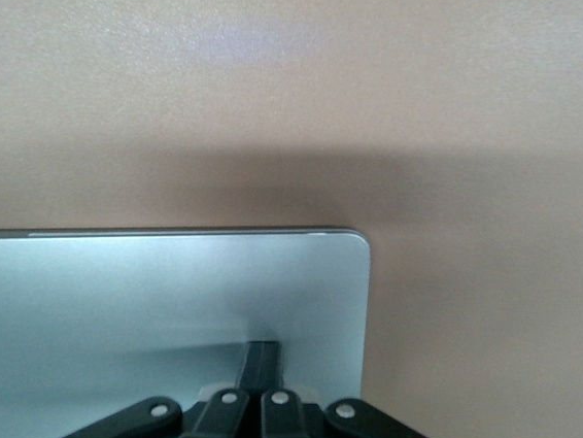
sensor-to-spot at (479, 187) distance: 0.164 m
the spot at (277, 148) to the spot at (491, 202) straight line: 0.093 m
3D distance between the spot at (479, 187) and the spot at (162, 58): 0.133 m
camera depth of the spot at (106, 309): 0.152 m
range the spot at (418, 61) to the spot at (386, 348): 0.122 m
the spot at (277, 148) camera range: 0.152 m
